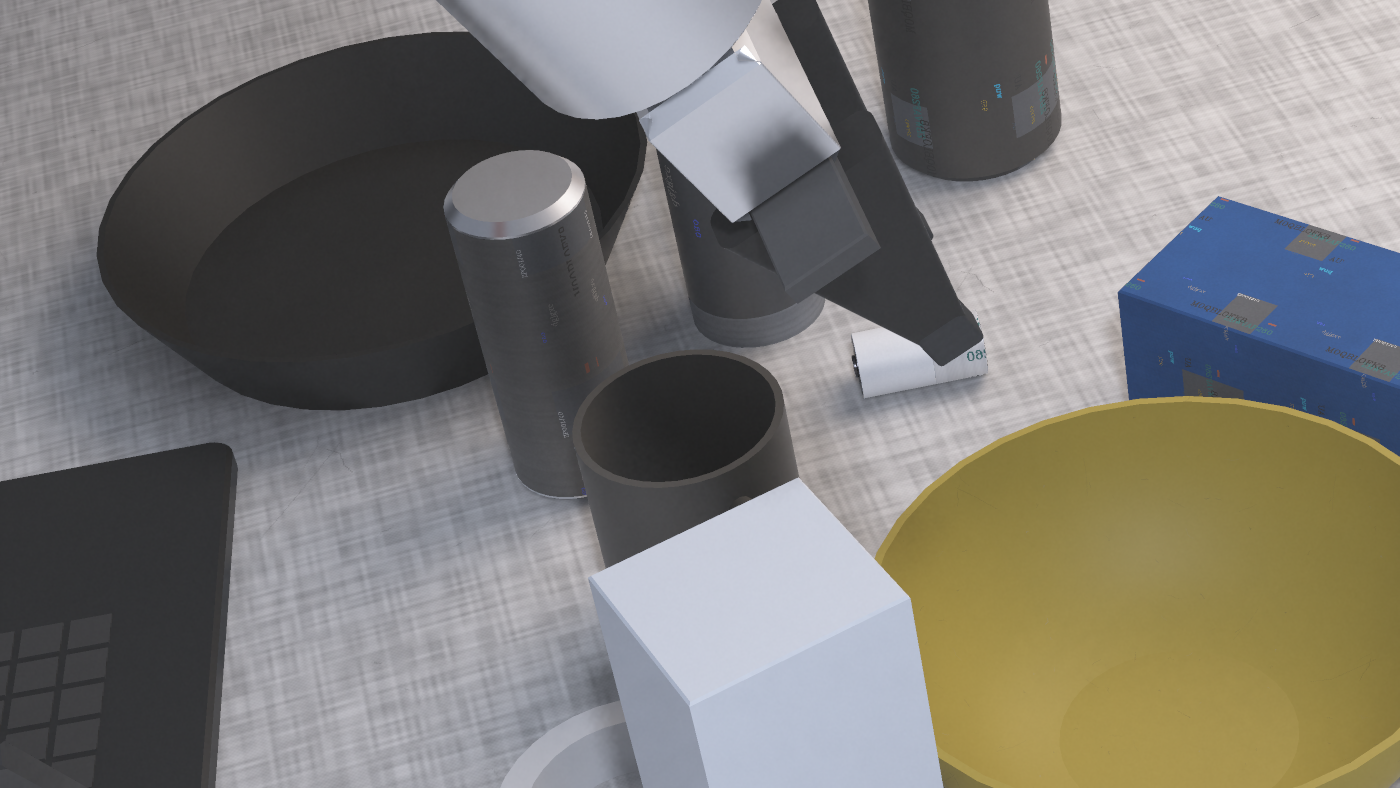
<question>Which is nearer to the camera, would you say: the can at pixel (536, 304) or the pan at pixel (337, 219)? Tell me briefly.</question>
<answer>Closer: the can</answer>
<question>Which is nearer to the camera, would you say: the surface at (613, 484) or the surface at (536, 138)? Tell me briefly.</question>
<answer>Closer: the surface at (613, 484)</answer>
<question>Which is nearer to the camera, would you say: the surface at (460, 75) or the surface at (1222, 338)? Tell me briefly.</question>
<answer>Closer: the surface at (1222, 338)</answer>
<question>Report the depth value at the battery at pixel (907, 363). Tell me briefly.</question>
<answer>It's roughly 1.157 m from the lens.</answer>
